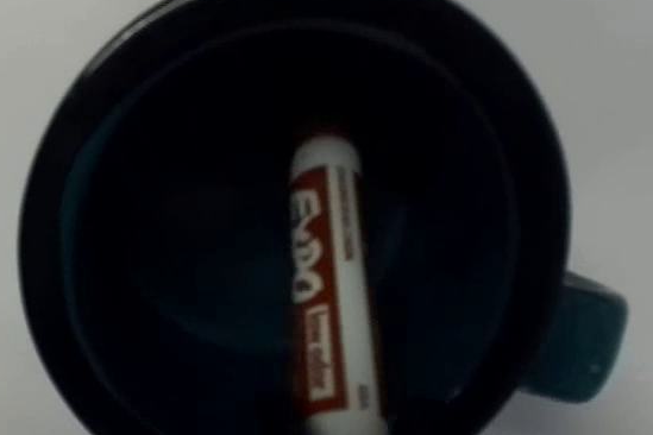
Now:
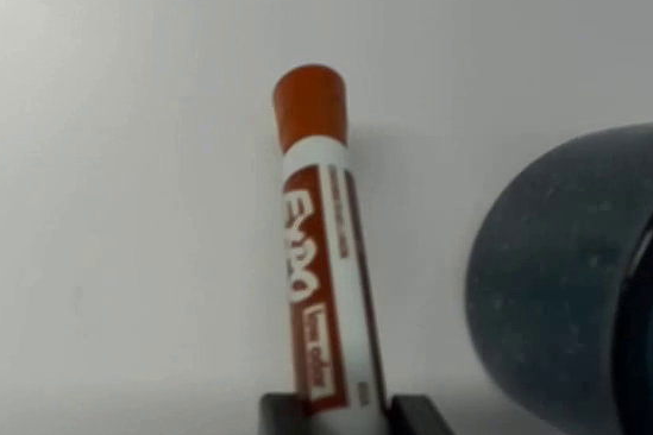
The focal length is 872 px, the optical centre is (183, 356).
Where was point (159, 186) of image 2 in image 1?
out of view
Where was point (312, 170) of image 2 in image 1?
moved
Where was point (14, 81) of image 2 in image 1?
out of view
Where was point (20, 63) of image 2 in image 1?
out of view
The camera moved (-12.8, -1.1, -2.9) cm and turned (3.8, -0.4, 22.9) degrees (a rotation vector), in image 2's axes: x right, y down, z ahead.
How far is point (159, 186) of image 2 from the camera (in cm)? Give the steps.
In image 1: out of view, so can't triangulate
Estimated depth ≈ 25.9 cm
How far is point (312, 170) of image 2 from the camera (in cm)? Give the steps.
In image 1: it moved, so can't triangulate
Estimated depth ≈ 20.6 cm
